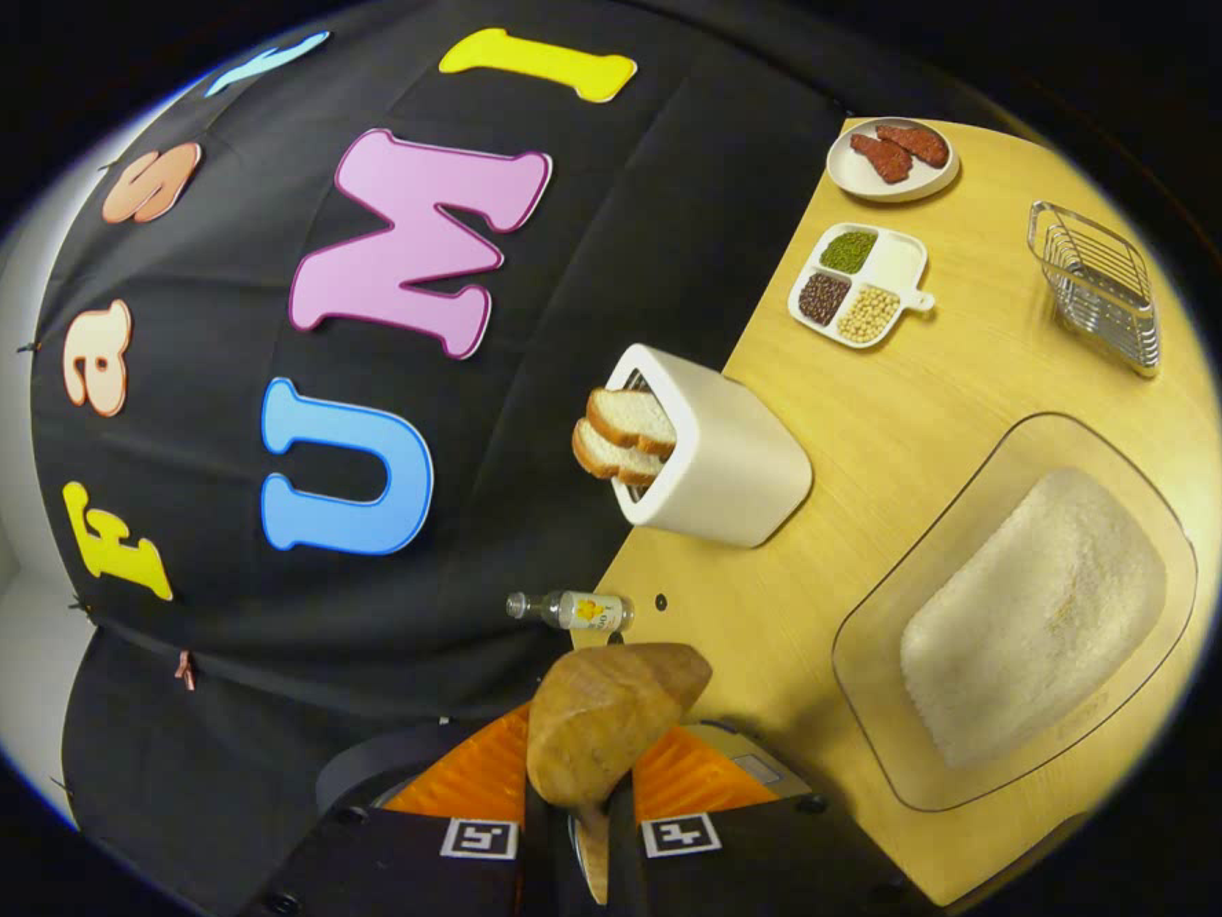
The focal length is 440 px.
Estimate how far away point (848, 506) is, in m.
0.347
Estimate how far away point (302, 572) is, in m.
0.730
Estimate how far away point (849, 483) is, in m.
0.347
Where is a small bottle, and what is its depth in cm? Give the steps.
Position in the image: (573, 610)
Edges: (506, 608), (633, 612)
Span in pixels = √((633 − 506)² + (612 − 608)²) = 127 px
Real span ≈ 19.2 cm
Distance = focal length × real span ÷ span in pixels = 440 × 19.2 ÷ 127 = 66.5 cm
